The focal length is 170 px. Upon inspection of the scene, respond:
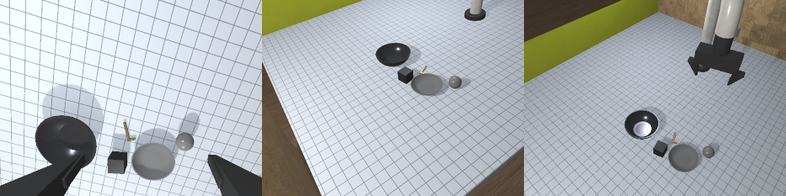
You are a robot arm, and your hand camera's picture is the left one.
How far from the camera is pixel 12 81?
0.409 m

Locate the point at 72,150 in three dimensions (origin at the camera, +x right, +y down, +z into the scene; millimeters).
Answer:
(-131, 127, 413)

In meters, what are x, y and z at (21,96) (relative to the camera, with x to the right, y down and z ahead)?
(-0.224, 0.002, 0.412)

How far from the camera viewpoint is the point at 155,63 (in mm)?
342

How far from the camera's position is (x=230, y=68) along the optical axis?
1.029ft

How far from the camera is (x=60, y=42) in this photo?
371mm

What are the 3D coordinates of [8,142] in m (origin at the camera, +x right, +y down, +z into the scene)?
(-0.279, 0.110, 0.446)

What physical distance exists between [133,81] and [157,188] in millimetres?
273

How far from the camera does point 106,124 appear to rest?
38.9 cm

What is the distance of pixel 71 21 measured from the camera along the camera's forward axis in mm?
359

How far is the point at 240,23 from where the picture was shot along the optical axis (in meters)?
0.297

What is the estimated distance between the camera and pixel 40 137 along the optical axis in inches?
15.38

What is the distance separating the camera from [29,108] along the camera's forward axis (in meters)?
0.416
